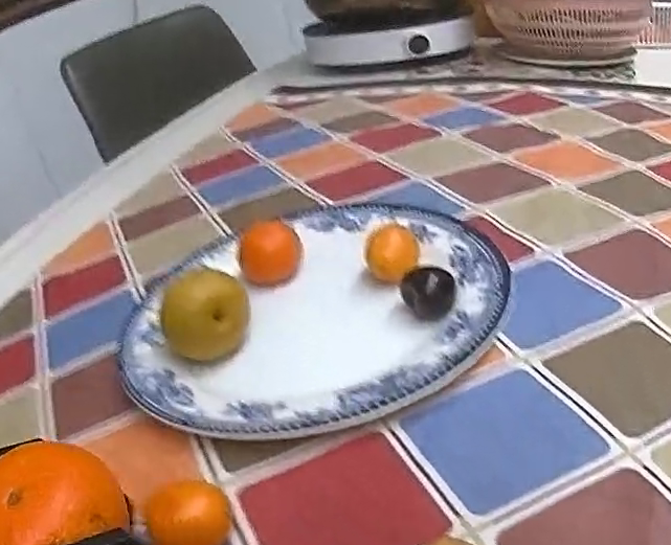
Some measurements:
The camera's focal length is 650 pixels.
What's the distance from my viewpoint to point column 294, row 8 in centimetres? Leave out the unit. 209.4
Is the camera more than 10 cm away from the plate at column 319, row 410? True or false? true
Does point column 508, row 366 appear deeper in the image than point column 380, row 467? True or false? true
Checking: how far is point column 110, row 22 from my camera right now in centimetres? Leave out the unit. 137.1
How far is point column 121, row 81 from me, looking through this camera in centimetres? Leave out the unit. 97.9
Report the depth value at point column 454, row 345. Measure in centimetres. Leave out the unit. 29.5
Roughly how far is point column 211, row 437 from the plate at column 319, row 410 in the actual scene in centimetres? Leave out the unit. 5.5
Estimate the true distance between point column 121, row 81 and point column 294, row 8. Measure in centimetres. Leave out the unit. 128.0
